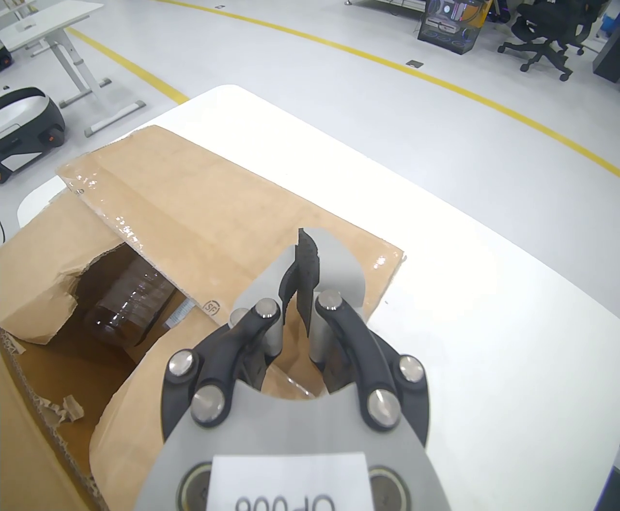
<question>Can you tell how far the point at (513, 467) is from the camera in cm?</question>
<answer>21.6</answer>
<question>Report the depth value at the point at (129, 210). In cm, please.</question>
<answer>18.0</answer>
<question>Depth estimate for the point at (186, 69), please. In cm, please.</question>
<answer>192.9</answer>
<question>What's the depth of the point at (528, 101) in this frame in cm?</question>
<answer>151.4</answer>
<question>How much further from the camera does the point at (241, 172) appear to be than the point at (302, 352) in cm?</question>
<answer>8.7</answer>
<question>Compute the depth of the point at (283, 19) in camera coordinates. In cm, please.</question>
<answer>238.0</answer>
